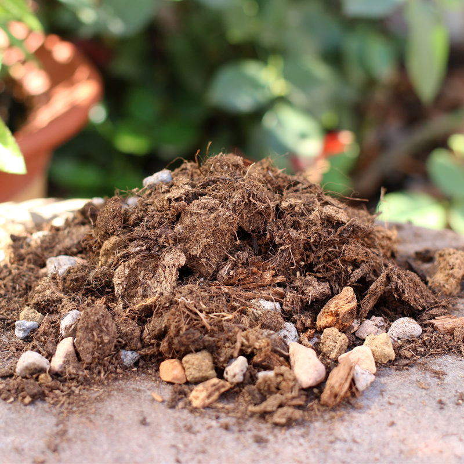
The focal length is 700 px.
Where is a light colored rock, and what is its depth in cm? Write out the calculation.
Pixel: (305, 365)
Opposite edges: (292, 343), (317, 384)
Apparent span = sqrt((317 - 292)^2 + (384 - 343)^2) = 48 px
Actual span: about 1.8 cm
Distance from the camera = focal length * actual span / apparent span = 700 * 1.8 / 48 = 26.2 cm
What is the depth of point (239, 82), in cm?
47.7
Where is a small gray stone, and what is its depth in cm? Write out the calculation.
Pixel: (404, 329)
Opposite edges: (388, 331), (421, 327)
Apparent span = sqrt((421 - 388)^2 + (331 - 327)^2) = 33 px
Actual span: about 1.3 cm
Distance from the camera = focal length * actual span / apparent span = 700 * 1.3 / 33 = 27.6 cm
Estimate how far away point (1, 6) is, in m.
0.343
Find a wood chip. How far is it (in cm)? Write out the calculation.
Pixel: (337, 384)
Opposite edges: (326, 405), (350, 360)
Apparent span = sqrt((350 - 326)^2 + (405 - 360)^2) = 51 px
Actual span: about 1.8 cm
Distance from the camera = focal length * actual span / apparent span = 700 * 1.8 / 51 = 24.7 cm
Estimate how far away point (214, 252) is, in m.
0.284
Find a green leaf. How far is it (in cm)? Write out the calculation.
Pixel: (412, 209)
Opposite edges: (378, 204), (445, 215)
Apparent span = sqrt((445 - 378)^2 + (215 - 204)^2) = 68 px
Actual span: about 4.6 cm
Distance from the camera = focal length * actual span / apparent span = 700 * 4.6 / 68 = 47.4 cm
